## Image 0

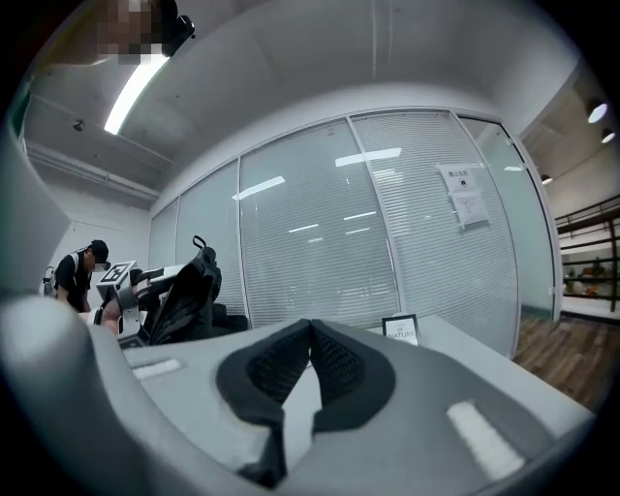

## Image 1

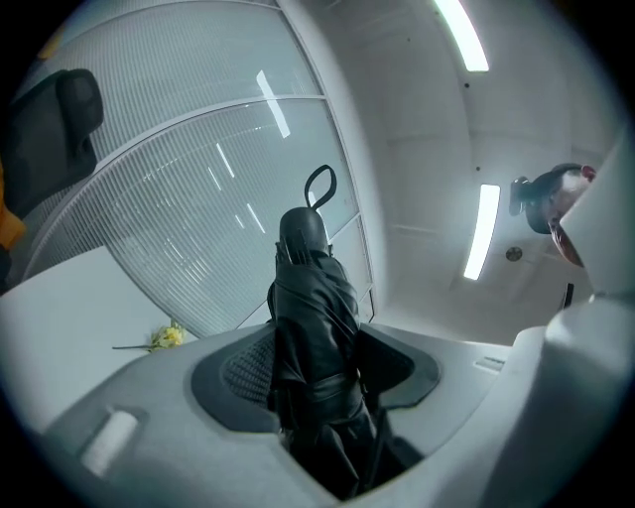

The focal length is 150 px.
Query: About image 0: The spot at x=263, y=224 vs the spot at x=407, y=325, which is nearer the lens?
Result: The nearer to the camera, of the spot at x=263, y=224 and the spot at x=407, y=325, is the spot at x=407, y=325.
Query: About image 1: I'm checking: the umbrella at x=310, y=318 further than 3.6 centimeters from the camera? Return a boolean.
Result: True
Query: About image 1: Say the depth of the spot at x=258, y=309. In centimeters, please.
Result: Along the camera's viewing axis, the spot at x=258, y=309 is 89.6 centimeters out.
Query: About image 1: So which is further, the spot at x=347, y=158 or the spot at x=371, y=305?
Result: Seen from the camera, of the spot at x=347, y=158 and the spot at x=371, y=305 the further one is the spot at x=371, y=305.
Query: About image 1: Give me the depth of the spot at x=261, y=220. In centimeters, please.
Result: Measured from the camera, the spot at x=261, y=220 is 81.5 centimeters away.
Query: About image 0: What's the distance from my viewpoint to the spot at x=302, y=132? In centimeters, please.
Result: Relative to the camera, the spot at x=302, y=132 sits at a depth of 113.2 centimeters.
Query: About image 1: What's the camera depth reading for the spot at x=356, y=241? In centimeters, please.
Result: Relative to the camera, the spot at x=356, y=241 sits at a depth of 159.4 centimeters.
